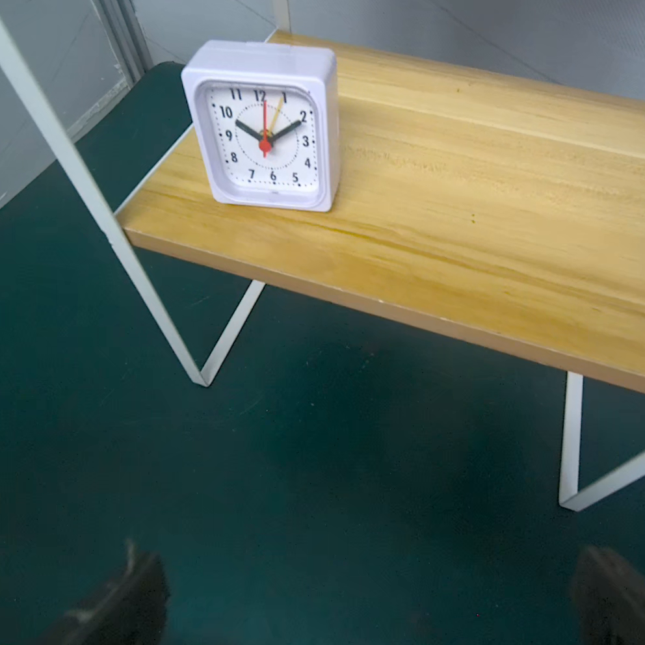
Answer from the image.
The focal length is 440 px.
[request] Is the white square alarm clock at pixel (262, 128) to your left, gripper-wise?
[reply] Yes
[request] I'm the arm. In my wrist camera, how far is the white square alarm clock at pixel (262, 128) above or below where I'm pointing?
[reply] Up 77 mm
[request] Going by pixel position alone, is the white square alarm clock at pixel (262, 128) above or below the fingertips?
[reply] Above
